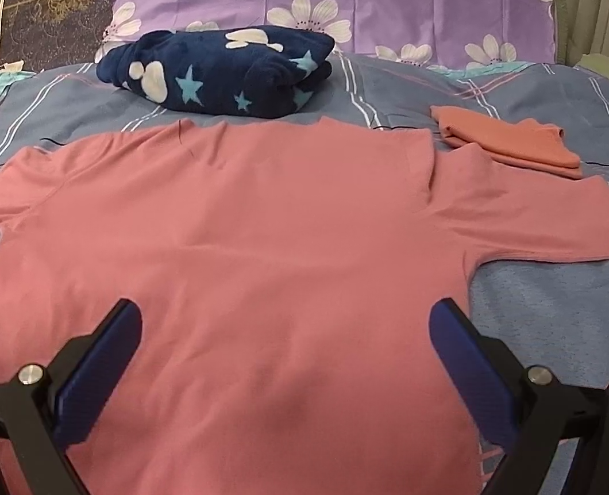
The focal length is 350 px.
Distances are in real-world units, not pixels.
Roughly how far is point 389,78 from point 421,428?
0.589 meters

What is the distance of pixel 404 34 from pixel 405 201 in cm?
78.3

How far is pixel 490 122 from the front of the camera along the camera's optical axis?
0.389 meters

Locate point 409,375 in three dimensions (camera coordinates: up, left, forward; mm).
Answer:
(-77, -62, 195)

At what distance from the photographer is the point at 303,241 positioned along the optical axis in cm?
26.4

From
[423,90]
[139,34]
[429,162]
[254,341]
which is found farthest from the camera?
[139,34]

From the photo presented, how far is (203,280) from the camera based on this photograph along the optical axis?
234 mm

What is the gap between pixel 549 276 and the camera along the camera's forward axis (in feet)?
0.787

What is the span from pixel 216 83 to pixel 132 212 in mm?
227

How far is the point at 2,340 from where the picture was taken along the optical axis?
0.185 meters

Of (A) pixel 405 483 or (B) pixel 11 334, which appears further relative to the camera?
(B) pixel 11 334

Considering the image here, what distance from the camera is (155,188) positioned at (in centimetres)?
29.5

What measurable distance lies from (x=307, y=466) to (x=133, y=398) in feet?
0.338

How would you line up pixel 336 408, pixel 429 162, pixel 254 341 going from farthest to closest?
pixel 429 162, pixel 254 341, pixel 336 408

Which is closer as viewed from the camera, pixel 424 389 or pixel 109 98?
pixel 424 389

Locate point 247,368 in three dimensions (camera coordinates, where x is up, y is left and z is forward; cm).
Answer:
(-7.1, 3.2, 19.4)

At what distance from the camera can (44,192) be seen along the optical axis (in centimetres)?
29.5

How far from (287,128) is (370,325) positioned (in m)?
0.241

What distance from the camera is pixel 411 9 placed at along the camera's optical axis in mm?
798

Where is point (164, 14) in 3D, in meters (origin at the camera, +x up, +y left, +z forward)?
(0.638, 0.388, 0.770)

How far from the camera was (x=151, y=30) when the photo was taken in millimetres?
779

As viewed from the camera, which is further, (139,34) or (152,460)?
(139,34)

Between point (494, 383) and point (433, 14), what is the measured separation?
1054 mm
